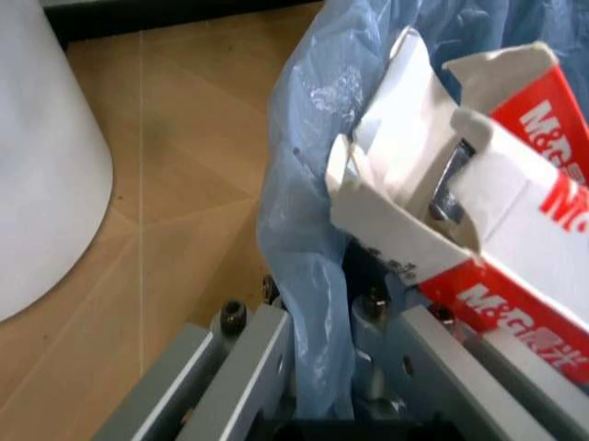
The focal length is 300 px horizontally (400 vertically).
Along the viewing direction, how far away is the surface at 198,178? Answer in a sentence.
I'd say 55.1 cm.
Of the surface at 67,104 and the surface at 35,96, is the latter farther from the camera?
No
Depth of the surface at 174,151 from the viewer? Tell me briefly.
Maybe 57.5 cm.
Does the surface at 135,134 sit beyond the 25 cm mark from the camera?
Yes
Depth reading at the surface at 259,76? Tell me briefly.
67.2 cm.
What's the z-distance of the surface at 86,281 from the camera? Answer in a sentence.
The depth is 46.1 cm.
